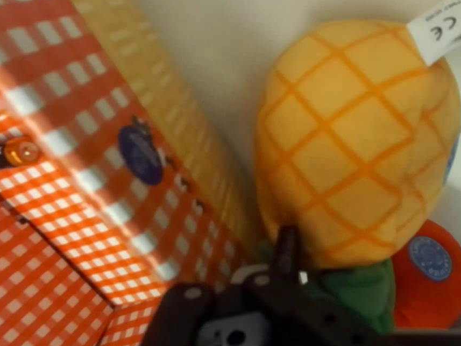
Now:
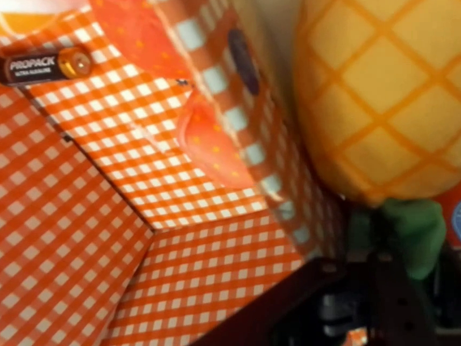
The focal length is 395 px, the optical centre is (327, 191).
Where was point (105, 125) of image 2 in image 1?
[58, 206]
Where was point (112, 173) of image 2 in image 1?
[68, 251]
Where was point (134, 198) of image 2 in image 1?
[92, 275]
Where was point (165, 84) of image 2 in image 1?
hidden
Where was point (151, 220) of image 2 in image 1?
[111, 296]
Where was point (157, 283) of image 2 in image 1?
out of view
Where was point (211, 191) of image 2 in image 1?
hidden
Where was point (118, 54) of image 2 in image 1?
hidden
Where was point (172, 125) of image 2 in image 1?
hidden
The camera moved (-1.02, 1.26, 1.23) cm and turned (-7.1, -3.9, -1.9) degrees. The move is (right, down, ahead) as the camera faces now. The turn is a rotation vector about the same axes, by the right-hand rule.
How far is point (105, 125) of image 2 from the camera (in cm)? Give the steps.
Match in image 1: (58, 206)
Lens distortion: small
Without the rotation = (58, 206) rotated by (7.1, 3.9, 1.9) degrees = (95, 149)
Parallax in y = 149 - 125 = 24 px
Pixels from centre = 149 - 191 = -42 px
Depth = (focal length * move down - pixels from centre * move ahead) / parallax = (395 * 1.26 - (-42) * 1.23) / 24 = (497.7 - (-51.66)) / 24 = 549.36 / 24 = 22.9 cm
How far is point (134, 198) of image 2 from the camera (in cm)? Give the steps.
Match in image 1: (92, 275)
Lens distortion: small
Without the rotation = (92, 275) rotated by (7.1, 3.9, 1.9) degrees = (129, 216)
Parallax in y = 216 - 198 = 18 px
Pixels from centre = 216 - 191 = 25 px
Depth = (focal length * move down - pixels from centre * move ahead) / parallax = (395 * 1.26 - 25 * 1.23) / 18 = (497.7 - 30.75) / 18 = 466.95 / 18 = 25.9 cm
